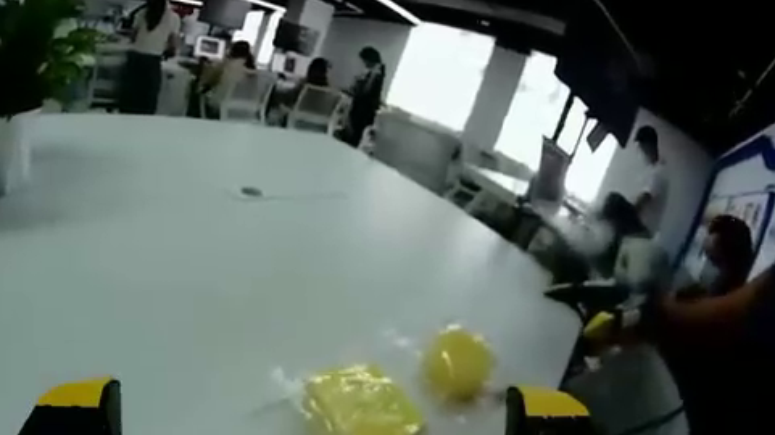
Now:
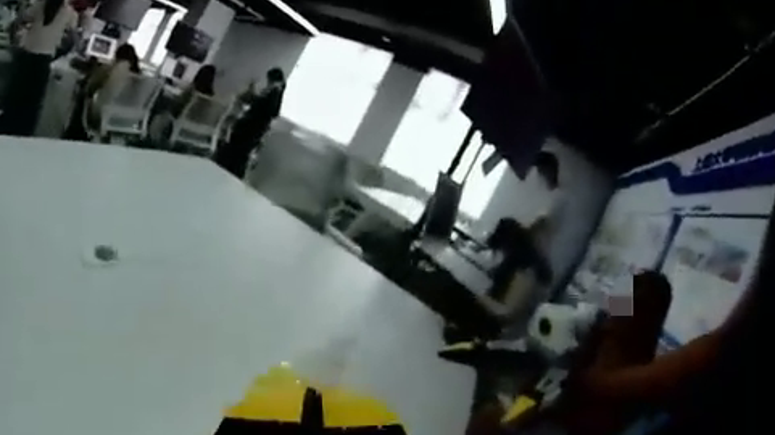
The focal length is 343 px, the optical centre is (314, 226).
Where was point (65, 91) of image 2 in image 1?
[178, 88]
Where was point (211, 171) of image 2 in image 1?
[334, 142]
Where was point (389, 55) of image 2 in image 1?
[491, 39]
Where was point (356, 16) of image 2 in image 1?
[453, 2]
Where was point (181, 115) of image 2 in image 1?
[295, 106]
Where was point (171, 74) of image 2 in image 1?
[283, 69]
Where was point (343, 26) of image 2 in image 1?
[442, 13]
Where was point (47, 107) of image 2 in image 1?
[162, 103]
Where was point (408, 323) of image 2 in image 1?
[519, 270]
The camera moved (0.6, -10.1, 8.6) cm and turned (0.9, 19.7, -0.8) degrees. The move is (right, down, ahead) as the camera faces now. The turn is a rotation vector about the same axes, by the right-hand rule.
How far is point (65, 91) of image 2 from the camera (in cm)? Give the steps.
Match in image 1: (178, 88)
Lens distortion: too large to triangulate
Depth by eye ≈ 216.8 cm
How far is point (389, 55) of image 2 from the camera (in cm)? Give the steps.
Match in image 1: (491, 39)
Lens distortion: too large to triangulate
Depth by eye ≈ 491.4 cm
